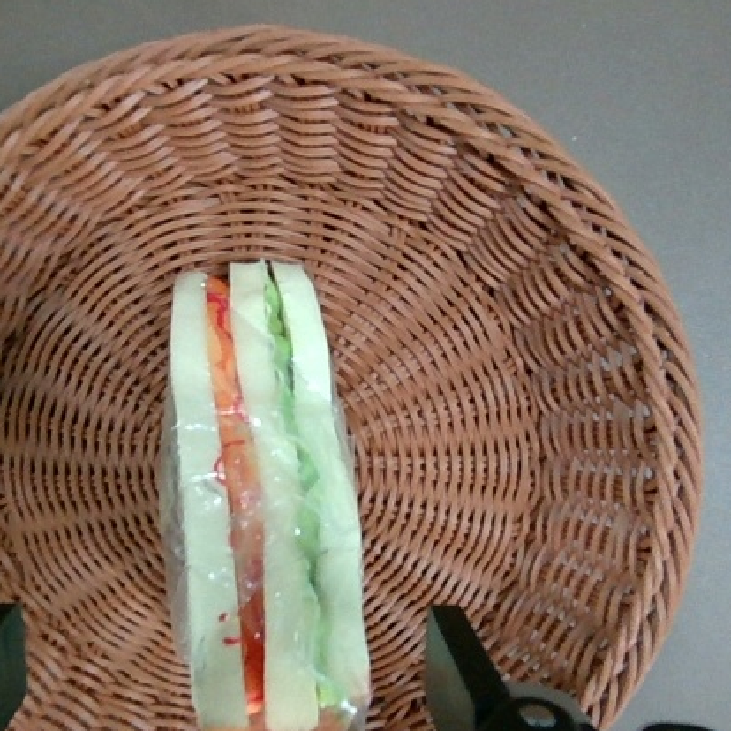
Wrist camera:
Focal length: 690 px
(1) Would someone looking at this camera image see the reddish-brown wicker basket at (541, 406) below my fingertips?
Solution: No.
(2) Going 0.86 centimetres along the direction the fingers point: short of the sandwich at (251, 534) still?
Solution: Yes.
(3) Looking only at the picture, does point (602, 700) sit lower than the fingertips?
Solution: Yes.
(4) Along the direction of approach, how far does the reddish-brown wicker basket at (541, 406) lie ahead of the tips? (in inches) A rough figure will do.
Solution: ~4 inches.
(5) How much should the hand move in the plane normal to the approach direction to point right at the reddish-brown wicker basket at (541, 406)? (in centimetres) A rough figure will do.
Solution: 11 centimetres to the right; 3 centimetres up.
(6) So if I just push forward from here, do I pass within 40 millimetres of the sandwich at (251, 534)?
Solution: Yes.
